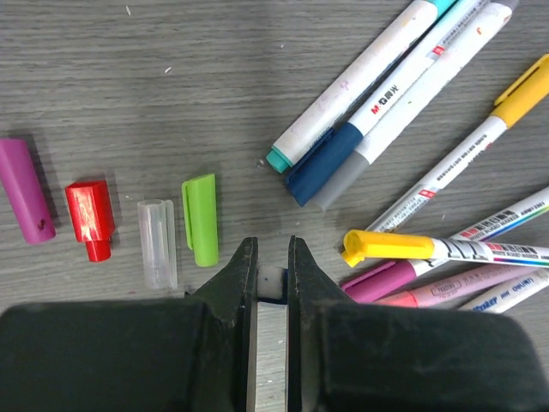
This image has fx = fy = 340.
Prompt: Estimate depth: pixel column 107, row 290. (in centimetres)
Response: 15.8 centimetres

Prompt: How far off is pixel column 473, row 39 from whoever took this picture in centimetres?
Response: 14.3 centimetres

Prompt: Find the difference in distance from the camera, pixel column 280, row 254 versus pixel column 102, row 92. (in centimetres)
Response: 3.4 centimetres

Prompt: Now find how far pixel column 264, row 174 is from pixel column 107, row 290. (in centimetres)
Response: 9.2 centimetres

Prompt: So how far away from us is pixel column 55, row 267 in this picture in centimetres?
Response: 15.1 centimetres

Prompt: What is the depth value of pixel column 320, row 73 in centimetres?
Response: 14.6 centimetres

